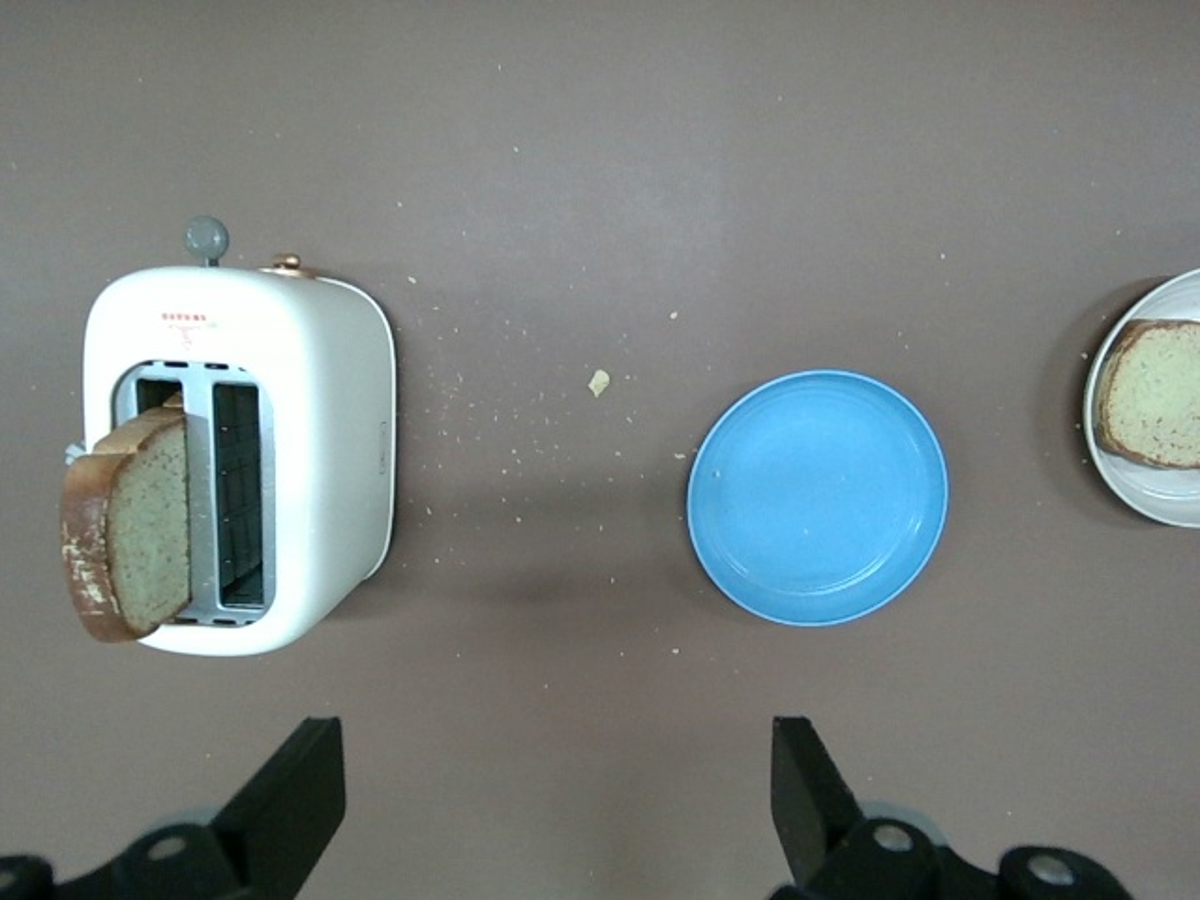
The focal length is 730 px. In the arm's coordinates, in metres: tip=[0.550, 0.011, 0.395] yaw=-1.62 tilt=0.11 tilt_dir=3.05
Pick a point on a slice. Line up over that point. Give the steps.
Slice: at (126, 561)
Spot straight below the gripper: (594, 437)
Gap right in the picture ≈ -0.220 m
Gap up in the picture ≈ -0.017 m
Picture right, in the arm's axes = (cos(yaw), sin(yaw)) = (cos(-1.62), sin(-1.62)) = (-0.049, -0.999)
Picture up, in the arm's axes = (-sin(yaw), cos(yaw)) = (0.999, -0.049)
Move = gap right × picture right + gap up × picture up = -0.220 × (-0.049, -0.999) + (-0.017) × (0.999, -0.049) = (-0.006, 0.221) m
Goal = tip + move = (0.550, 0.011) + (-0.006, 0.221) = (0.544, 0.232) m
Length of the move = √((-0.006)² + 0.221²) = 0.221 m
Lined up before the move (within 0.02 m)? 0.221 ≥ 0.02, so no
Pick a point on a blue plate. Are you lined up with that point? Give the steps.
Blue plate: at (818, 492)
Spot straight below the gripper: (594, 437)
Gap right in the picture ≈ 0.173 m
Gap up in the picture ≈ -0.047 m
Picture right, in the arm's axes = (cos(yaw), sin(yaw)) = (cos(-1.62), sin(-1.62)) = (-0.049, -0.999)
Picture up, in the arm's axes = (-sin(yaw), cos(yaw)) = (0.999, -0.049)
Move = gap right × picture right + gap up × picture up = 0.173 × (-0.049, -0.999) + (-0.047) × (0.999, -0.049) = (-0.055, -0.171) m
Goal = tip + move = (0.550, 0.011) + (-0.055, -0.171) = (0.495, -0.160) m
Length of the move = √((-0.055)² + (-0.171)²) = 0.180 m
Lined up (within 0.02 m)? 0.180 ≥ 0.02, so no
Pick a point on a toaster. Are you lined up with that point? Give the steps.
Toaster: at (276, 355)
Spot straight below the gripper: (594, 437)
Gap right in the picture ≈ -0.166 m
Gap up in the picture ≈ 0.076 m
Picture right, in the arm's axes = (cos(yaw), sin(yaw)) = (cos(-1.62), sin(-1.62)) = (-0.049, -0.999)
Picture up, in the arm's axes = (-sin(yaw), cos(yaw)) = (0.999, -0.049)
Move = gap right × picture right + gap up × picture up = -0.166 × (-0.049, -0.999) + 0.076 × (0.999, -0.049) = (0.084, 0.162) m
Goal = tip + move = (0.550, 0.011) + (0.084, 0.162) = (0.634, 0.173) m
Length of the move = √(0.084² + 0.162²) = 0.182 m
Lined up (within 0.02 m)? 0.182 ≥ 0.02, so no
